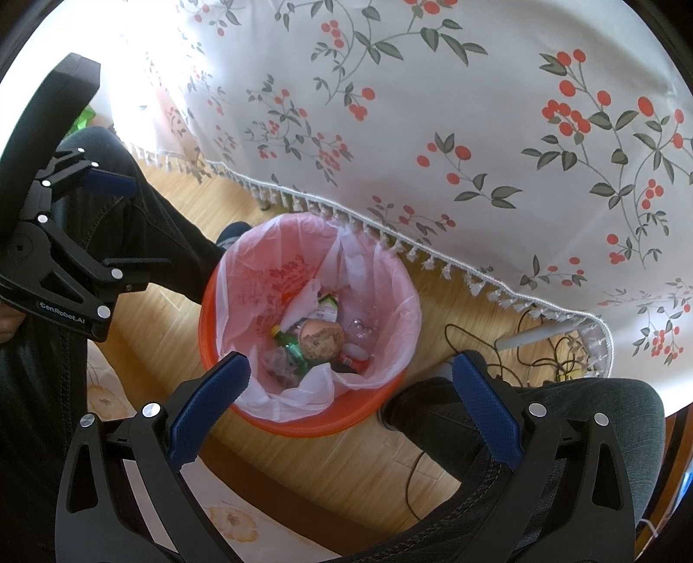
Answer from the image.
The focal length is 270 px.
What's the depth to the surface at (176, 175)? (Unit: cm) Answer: About 78.8 centimetres
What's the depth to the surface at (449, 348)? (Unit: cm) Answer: About 57.6 centimetres
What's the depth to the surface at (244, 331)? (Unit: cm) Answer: About 41.0 centimetres
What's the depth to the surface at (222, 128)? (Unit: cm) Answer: About 28.2 centimetres
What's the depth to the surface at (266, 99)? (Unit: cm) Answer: About 20.4 centimetres
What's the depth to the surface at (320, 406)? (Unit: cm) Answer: About 30.1 centimetres
